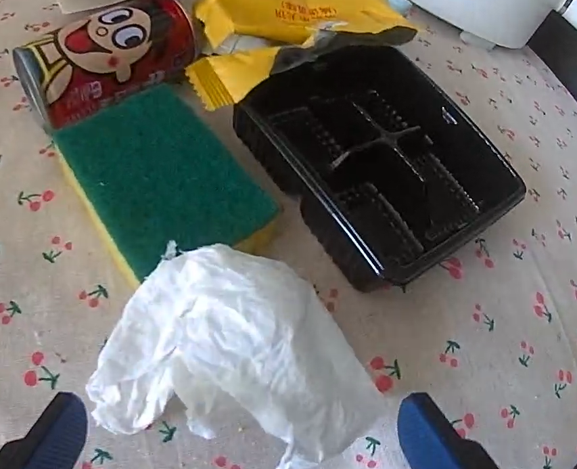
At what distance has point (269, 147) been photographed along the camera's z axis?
6.41 inches

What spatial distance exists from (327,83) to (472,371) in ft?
0.511

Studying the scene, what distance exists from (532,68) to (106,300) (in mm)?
435

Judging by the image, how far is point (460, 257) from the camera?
19.2 centimetres

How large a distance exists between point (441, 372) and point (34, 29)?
1.026 ft

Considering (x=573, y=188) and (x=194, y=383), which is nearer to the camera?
(x=194, y=383)

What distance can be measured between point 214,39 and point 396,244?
4.61 inches

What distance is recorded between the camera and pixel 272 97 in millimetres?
189

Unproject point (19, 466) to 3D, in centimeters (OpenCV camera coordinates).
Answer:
(-5.5, 4.7, 6.3)

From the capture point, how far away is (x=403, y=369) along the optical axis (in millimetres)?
154

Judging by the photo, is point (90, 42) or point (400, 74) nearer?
point (90, 42)

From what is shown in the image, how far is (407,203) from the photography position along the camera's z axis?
18.3 centimetres

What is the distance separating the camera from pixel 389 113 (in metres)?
0.231

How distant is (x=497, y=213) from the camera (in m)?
0.172

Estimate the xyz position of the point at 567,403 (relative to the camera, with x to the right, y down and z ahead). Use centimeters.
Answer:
(14.8, 8.0, 16.6)

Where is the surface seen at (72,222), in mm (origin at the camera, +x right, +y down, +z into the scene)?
(-94, -7, 166)

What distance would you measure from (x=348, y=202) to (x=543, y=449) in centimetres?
15.1

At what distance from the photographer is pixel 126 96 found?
0.612 ft

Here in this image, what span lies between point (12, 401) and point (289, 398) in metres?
0.107

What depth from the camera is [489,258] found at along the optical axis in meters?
0.198

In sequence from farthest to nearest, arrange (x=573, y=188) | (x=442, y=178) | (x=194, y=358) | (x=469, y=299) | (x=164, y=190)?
1. (x=573, y=188)
2. (x=442, y=178)
3. (x=469, y=299)
4. (x=164, y=190)
5. (x=194, y=358)

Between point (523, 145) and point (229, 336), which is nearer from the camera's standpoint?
point (229, 336)

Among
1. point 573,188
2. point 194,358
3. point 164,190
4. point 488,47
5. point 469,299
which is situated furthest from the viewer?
point 488,47
